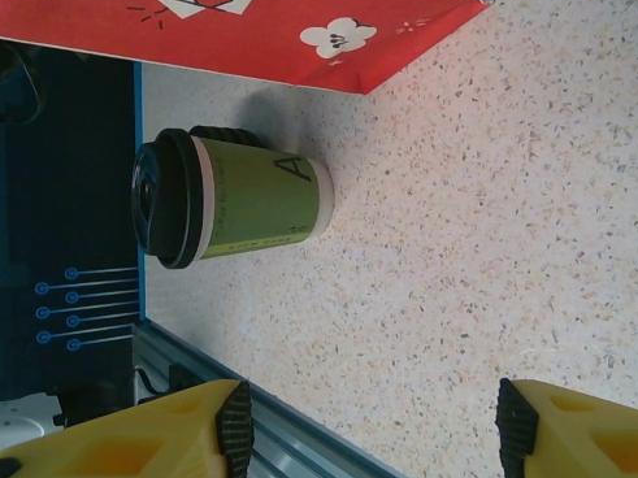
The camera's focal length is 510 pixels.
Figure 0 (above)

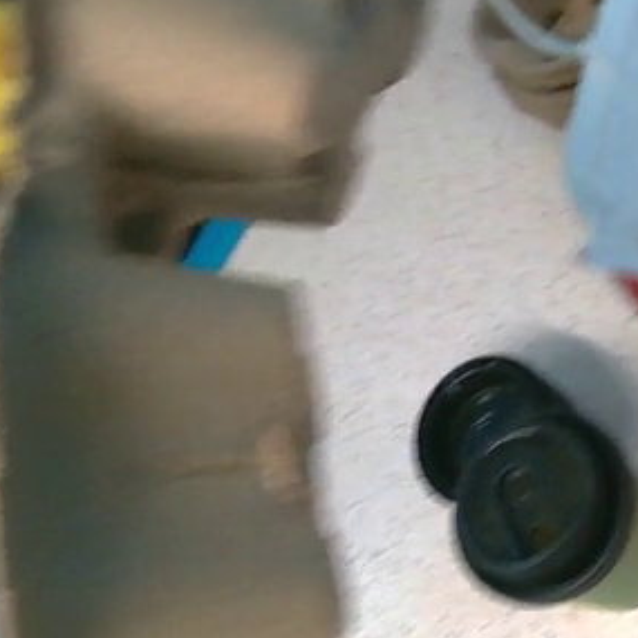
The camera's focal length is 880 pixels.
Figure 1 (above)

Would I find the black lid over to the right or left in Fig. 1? Right.
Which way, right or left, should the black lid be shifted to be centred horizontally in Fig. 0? Right.
